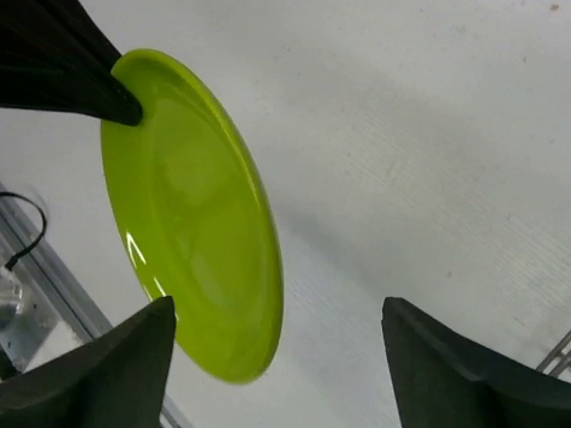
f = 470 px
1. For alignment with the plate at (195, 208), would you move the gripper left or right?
left
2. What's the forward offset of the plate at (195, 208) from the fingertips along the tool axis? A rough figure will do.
10 cm
